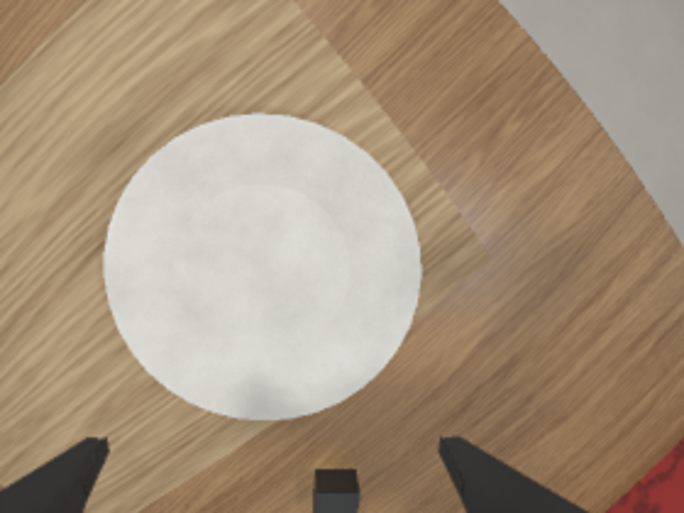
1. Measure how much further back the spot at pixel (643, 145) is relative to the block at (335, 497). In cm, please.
About 64.8 centimetres
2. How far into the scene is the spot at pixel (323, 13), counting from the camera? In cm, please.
About 29.9 centimetres
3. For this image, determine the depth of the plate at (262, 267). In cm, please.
About 32.6 centimetres
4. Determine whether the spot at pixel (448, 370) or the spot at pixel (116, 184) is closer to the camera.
The spot at pixel (116, 184)
